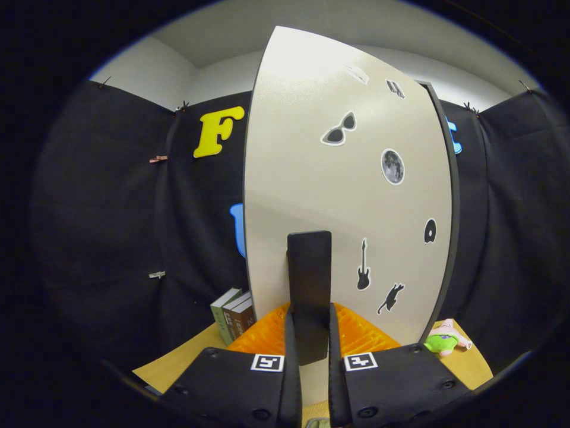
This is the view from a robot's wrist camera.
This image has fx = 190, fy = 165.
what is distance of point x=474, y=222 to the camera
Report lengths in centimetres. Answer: about 67 cm
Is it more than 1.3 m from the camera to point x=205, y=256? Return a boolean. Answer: false
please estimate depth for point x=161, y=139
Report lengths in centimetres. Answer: about 95 cm
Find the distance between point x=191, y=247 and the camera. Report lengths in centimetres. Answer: about 92 cm
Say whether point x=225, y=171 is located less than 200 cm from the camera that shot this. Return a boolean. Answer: true
